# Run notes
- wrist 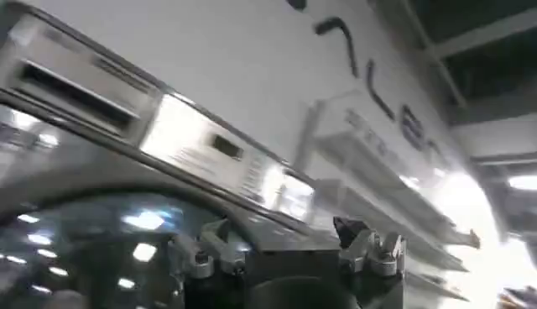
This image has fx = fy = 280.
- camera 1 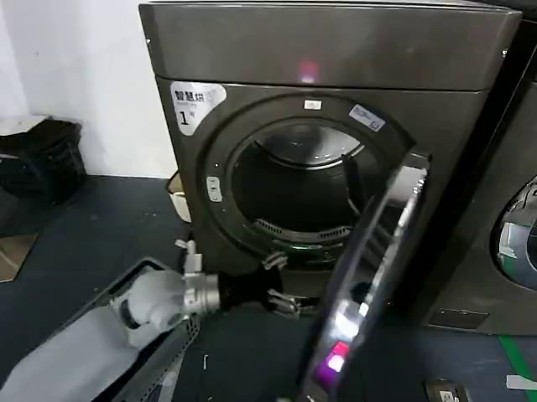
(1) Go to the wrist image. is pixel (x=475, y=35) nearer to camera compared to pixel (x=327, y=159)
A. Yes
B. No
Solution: B
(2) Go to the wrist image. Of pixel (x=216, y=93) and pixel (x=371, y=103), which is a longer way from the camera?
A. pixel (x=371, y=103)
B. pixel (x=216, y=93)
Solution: A
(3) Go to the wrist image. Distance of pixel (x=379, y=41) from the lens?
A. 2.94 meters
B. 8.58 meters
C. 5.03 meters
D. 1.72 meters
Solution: A
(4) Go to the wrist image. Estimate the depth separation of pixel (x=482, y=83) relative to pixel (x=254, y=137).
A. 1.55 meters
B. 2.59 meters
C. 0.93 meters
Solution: B
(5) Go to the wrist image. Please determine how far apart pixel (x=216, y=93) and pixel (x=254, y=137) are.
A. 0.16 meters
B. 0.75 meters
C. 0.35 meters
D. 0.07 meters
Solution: C
